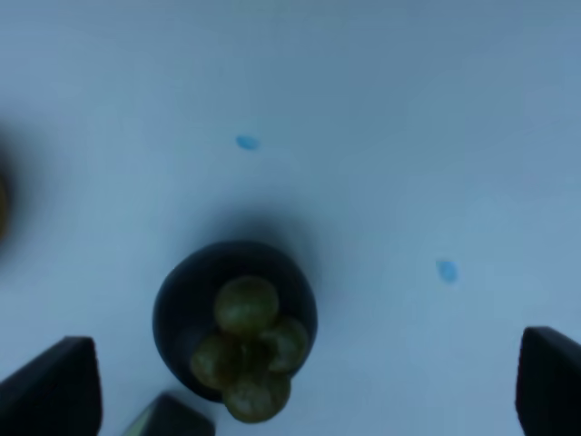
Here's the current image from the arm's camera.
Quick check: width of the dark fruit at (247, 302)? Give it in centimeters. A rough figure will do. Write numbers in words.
Two centimetres.
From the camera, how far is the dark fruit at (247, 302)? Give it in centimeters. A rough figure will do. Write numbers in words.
Nineteen centimetres.
